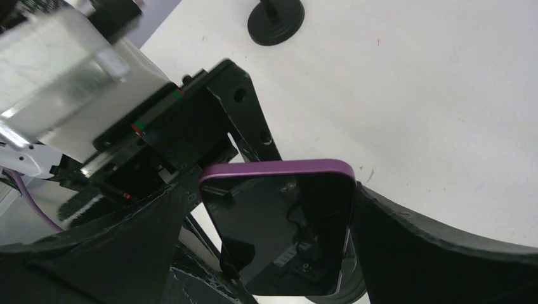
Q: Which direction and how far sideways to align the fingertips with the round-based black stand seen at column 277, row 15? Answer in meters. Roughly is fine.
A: Just about 0.03 m to the right.
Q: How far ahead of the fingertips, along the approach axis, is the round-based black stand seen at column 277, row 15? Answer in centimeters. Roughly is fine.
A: That'd be 43 cm.
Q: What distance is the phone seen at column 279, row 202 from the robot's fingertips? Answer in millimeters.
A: About 26 mm from the phone seen at column 279, row 202.
